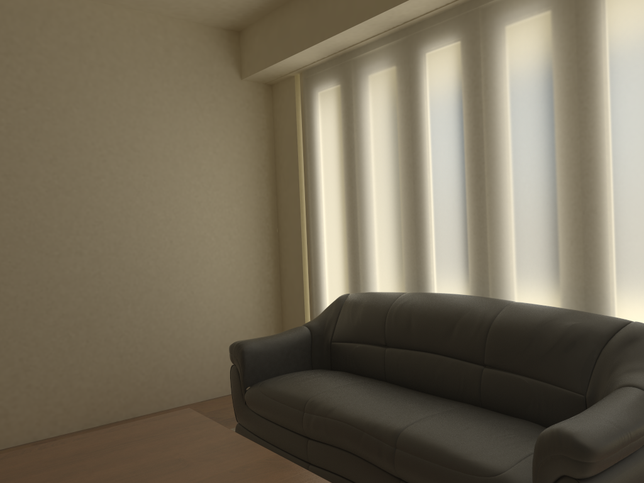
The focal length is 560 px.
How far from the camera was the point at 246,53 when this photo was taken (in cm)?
459

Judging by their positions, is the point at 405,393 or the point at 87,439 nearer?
the point at 87,439

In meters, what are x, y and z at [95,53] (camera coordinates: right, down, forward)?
(-1.61, -1.33, 3.95)

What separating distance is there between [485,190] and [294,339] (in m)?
1.51

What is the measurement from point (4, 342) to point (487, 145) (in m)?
3.23

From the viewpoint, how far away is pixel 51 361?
3.76m

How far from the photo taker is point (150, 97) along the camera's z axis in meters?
4.19

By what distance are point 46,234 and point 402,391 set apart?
2558 millimetres

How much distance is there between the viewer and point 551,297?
9.42 ft

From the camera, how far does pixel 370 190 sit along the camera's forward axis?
154 inches

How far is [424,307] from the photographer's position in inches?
122

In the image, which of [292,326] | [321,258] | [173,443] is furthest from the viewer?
[292,326]

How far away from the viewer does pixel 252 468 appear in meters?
1.97

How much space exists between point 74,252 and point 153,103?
125cm

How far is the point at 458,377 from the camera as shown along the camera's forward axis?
2.80m

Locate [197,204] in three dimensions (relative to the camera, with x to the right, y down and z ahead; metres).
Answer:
(-0.99, -0.30, 4.42)

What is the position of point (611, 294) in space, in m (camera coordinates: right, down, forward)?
(1.37, 0.25, 2.63)

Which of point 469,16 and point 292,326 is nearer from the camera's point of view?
point 469,16

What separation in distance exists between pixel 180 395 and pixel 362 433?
2.24 metres

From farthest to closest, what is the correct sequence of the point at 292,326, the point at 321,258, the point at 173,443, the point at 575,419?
the point at 292,326 > the point at 321,258 > the point at 173,443 > the point at 575,419

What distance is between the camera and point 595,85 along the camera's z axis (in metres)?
2.65

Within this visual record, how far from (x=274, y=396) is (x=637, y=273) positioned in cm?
192

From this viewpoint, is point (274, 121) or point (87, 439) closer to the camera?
point (87, 439)
